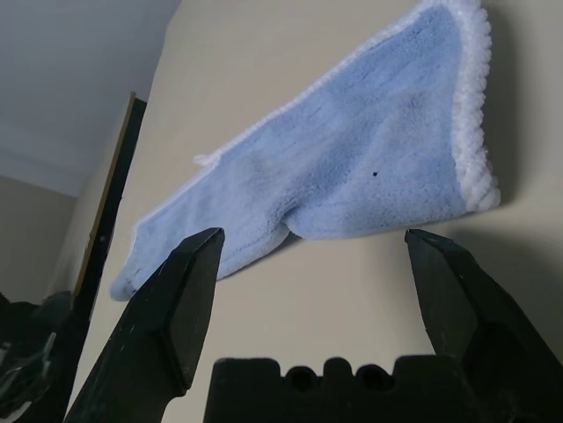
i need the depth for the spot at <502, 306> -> The spot at <502, 306> sits about 7.8 centimetres away.
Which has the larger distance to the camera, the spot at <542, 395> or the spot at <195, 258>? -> Looks like the spot at <195, 258>.
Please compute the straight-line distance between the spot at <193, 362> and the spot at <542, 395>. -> Roughly 7.8 centimetres.
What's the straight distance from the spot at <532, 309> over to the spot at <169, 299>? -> About 12.3 centimetres.
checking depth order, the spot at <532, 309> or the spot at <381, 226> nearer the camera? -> I'd say the spot at <532, 309>.
